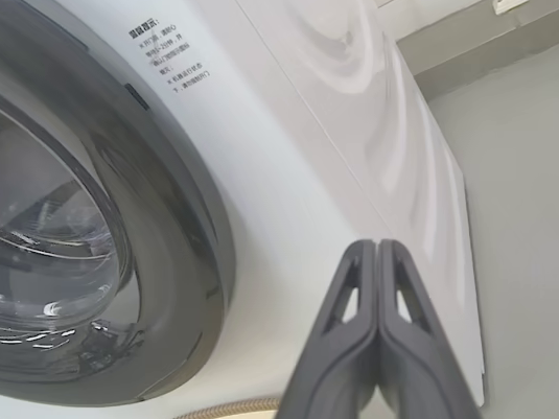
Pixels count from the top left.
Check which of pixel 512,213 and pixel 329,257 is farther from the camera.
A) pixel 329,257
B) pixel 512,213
B
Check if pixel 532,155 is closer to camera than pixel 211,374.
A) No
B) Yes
A
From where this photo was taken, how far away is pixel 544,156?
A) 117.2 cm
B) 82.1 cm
B
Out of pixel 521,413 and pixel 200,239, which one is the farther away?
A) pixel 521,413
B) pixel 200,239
A
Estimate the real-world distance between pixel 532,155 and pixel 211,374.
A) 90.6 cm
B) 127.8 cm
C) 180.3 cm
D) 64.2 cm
D
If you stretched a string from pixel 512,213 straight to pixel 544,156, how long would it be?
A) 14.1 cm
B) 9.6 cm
A
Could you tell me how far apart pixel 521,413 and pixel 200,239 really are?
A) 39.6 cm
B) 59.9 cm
A
